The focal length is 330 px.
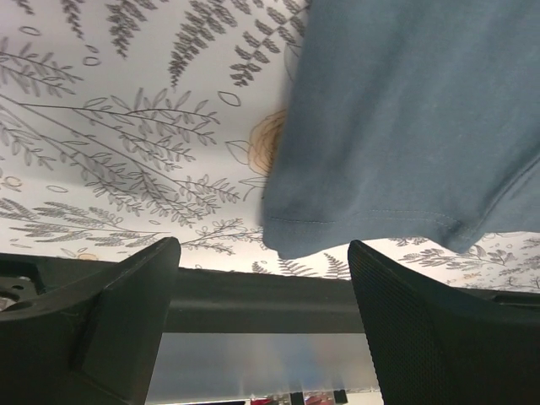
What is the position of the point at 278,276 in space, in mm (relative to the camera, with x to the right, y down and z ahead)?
(11, 51, 240)

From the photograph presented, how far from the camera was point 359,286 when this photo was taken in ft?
0.432

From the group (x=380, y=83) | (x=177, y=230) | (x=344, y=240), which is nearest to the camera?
(x=380, y=83)

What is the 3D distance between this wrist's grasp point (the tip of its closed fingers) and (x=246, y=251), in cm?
6.0

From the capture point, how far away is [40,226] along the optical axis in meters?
0.166

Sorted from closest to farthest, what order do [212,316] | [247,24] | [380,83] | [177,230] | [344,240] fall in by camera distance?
[247,24] < [380,83] < [177,230] < [344,240] < [212,316]

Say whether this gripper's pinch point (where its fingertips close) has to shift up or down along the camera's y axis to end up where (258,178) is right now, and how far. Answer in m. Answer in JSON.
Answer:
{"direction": "up", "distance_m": 0.031}

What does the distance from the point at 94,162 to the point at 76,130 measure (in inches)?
0.67

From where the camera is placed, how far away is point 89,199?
0.504ft

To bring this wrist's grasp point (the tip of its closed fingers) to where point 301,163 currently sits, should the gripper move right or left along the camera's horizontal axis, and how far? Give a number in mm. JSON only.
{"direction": "right", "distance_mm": 19}

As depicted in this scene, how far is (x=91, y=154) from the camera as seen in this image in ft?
0.437

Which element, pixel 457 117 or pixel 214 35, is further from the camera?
pixel 457 117

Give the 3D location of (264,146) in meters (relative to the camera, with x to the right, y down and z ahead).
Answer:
(0.000, -0.025, 0.141)

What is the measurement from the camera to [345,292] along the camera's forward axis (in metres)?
0.279

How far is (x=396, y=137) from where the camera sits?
0.477 feet

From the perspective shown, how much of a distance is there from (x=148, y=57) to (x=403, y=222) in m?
0.166

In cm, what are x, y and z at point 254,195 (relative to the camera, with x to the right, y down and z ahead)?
(-0.4, -0.5, 16.5)

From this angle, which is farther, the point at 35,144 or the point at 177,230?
the point at 177,230

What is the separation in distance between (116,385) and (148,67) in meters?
0.097

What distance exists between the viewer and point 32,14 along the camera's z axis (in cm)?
9.2

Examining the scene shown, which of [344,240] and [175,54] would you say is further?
[344,240]

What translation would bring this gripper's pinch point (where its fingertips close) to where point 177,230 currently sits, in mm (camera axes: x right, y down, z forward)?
(-46, -4, 33)

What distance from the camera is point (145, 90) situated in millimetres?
114

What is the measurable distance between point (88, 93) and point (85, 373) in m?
0.088

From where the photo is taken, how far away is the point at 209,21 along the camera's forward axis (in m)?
0.099

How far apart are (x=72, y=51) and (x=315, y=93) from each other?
0.082 m

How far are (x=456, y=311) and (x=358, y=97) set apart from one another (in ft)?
0.283
